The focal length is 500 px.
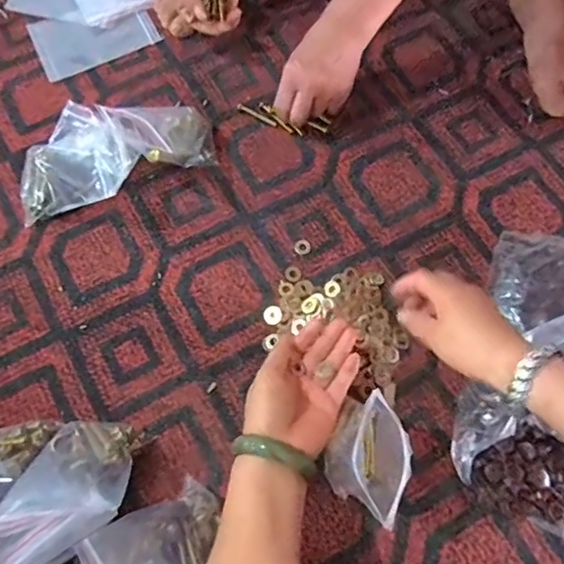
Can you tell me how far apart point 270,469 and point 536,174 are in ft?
1.47

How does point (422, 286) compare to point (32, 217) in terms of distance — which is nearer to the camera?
point (422, 286)

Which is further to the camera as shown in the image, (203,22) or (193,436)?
(203,22)

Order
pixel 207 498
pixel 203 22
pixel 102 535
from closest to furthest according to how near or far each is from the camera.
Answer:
pixel 102 535
pixel 207 498
pixel 203 22

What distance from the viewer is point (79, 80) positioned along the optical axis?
606 millimetres

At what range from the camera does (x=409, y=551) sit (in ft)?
1.50

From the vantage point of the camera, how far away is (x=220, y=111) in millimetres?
593

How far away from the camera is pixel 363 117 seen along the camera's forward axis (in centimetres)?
59.5

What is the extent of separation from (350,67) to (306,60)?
0.154ft

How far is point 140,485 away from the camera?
454mm

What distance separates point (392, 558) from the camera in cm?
45.5

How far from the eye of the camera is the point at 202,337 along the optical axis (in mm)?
509

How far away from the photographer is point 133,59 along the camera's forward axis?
61.6 cm

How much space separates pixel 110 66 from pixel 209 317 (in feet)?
1.16

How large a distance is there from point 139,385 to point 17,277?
0.595 ft

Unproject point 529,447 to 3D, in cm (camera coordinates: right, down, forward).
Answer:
(23.0, 15.4, 47.5)

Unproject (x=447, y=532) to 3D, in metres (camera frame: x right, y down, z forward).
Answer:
(0.151, 0.229, 0.465)

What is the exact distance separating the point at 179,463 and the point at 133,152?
31.9cm

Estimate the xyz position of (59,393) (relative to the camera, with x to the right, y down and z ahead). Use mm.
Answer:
(-221, 111, 489)

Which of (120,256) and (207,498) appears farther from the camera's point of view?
(120,256)

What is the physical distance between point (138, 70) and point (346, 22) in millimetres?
266

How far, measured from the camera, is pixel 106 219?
0.55 m

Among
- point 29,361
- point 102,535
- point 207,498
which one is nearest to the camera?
point 102,535
